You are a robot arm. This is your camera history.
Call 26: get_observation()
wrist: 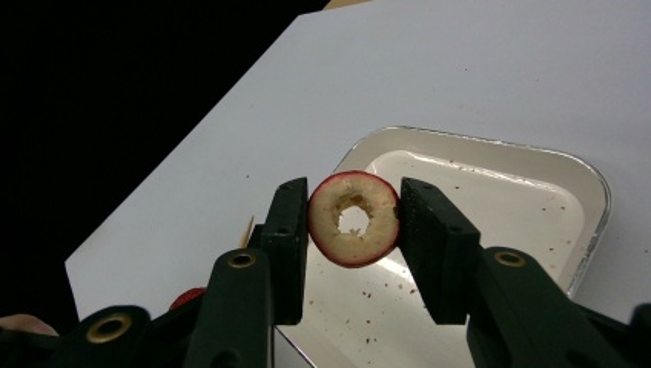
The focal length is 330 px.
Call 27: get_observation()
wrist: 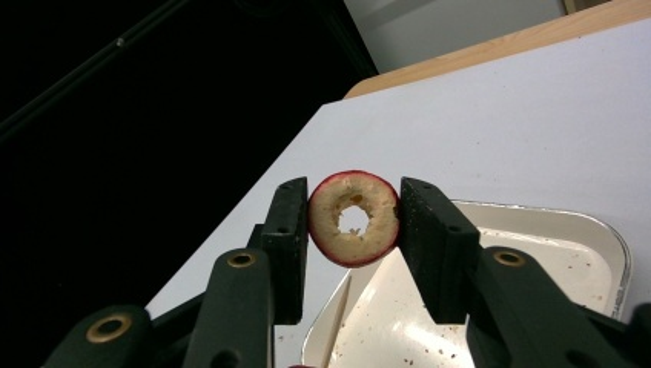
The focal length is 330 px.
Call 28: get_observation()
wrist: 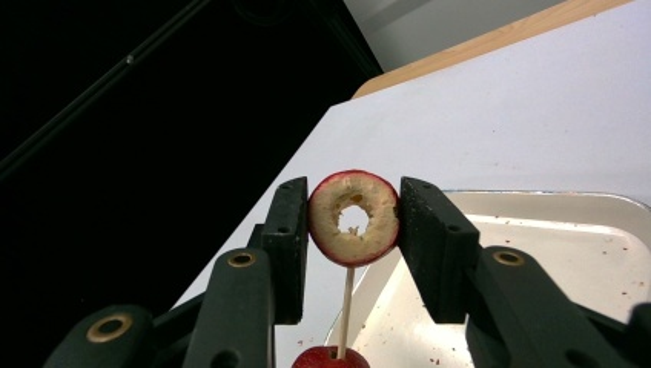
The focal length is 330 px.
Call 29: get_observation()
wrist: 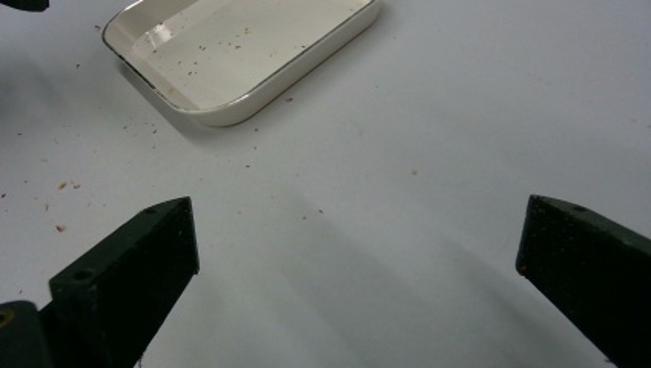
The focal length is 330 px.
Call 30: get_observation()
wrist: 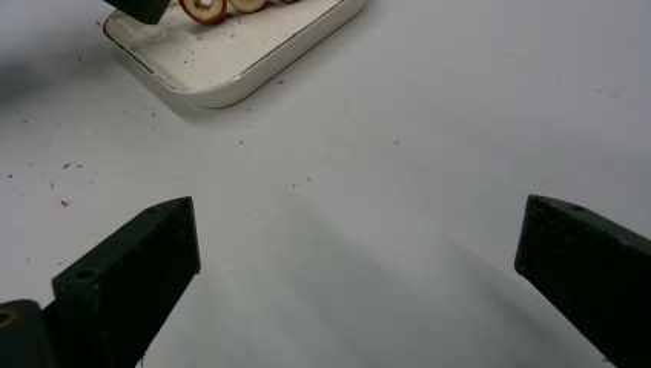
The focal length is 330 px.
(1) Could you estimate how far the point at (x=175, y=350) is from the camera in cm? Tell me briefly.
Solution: About 11.8 centimeters from the camera.
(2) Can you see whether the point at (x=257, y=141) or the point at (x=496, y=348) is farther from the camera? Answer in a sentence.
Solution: The more distant is the point at (x=257, y=141).
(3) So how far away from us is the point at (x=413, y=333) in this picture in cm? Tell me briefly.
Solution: Close to 10.8 centimeters.
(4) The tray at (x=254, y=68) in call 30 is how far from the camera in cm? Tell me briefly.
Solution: 17.3 centimeters or so.
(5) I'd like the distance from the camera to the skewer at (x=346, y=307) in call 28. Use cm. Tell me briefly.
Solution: Roughly 9.4 centimeters from the viewpoint.
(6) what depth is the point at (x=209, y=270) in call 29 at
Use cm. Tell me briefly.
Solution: Roughly 13.4 centimeters.
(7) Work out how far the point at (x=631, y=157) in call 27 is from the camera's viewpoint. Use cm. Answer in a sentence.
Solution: That's 19.5 centimeters.
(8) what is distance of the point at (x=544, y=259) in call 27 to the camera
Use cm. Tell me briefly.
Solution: Roughly 18.2 centimeters.
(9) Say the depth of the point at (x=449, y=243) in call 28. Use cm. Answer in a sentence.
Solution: It's about 6.8 centimeters away.
